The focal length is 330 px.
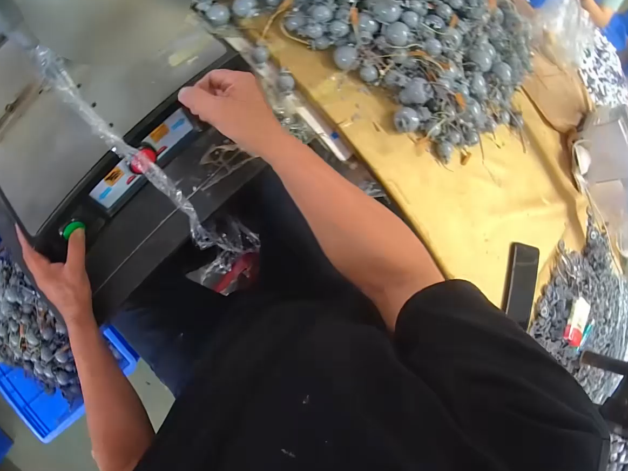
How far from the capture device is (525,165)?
0.510m

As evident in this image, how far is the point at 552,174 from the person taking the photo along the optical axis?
1.728 feet

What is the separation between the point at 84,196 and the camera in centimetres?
36.3

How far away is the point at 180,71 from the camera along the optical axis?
370 millimetres

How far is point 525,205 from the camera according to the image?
1.651 ft

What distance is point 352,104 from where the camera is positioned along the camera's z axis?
44.0cm

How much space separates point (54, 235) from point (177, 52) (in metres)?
0.299

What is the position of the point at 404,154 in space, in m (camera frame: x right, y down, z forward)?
(0.132, -0.116, 0.460)

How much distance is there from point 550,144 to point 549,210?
13.7 cm

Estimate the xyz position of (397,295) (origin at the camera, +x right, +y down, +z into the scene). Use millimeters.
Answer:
(92, 65, 353)

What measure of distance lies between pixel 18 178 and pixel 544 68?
3.165 ft

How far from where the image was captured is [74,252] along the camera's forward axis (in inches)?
13.88

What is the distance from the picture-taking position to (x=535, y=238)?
510mm

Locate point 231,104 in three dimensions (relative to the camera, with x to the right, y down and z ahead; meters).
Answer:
(-0.091, -0.150, 0.349)

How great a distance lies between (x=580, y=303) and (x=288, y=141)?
60.3 cm

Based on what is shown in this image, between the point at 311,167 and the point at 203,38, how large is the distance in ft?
0.778

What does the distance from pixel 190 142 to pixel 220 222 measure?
508 mm

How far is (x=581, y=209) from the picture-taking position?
0.555 metres
